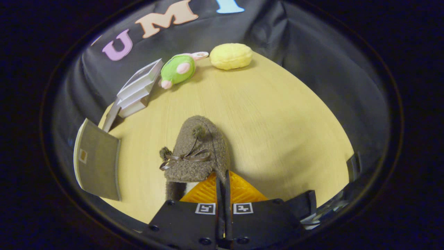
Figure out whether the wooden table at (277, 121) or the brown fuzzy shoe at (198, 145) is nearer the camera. the brown fuzzy shoe
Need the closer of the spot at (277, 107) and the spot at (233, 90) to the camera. the spot at (277, 107)
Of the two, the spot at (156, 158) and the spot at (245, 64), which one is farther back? the spot at (245, 64)
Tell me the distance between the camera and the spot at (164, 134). around 264 mm
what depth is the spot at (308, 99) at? around 235 mm
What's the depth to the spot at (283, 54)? around 566 mm
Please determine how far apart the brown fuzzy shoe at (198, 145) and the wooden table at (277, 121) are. around 168 mm
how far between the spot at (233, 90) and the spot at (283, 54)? around 695 mm
